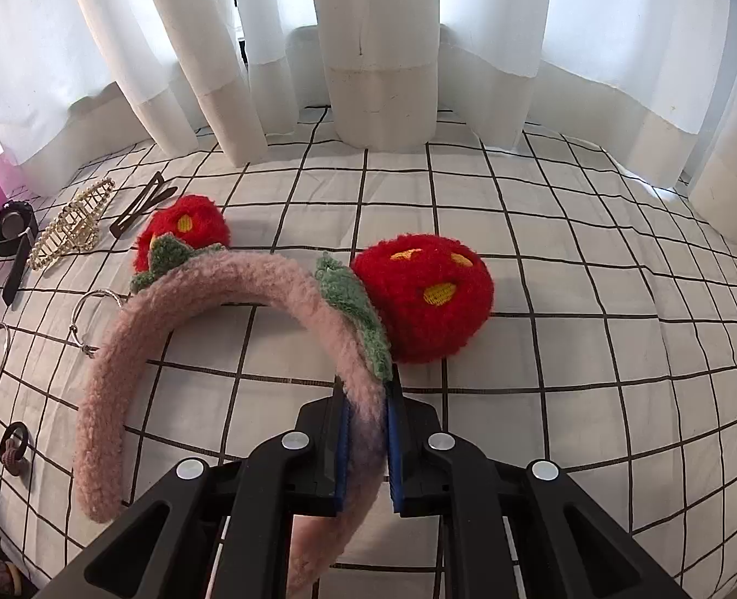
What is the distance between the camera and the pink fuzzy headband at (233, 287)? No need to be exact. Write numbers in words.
Fourteen centimetres.
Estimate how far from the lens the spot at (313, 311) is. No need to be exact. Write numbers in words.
Twelve centimetres.
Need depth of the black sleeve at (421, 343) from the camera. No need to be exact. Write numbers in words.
Not visible.
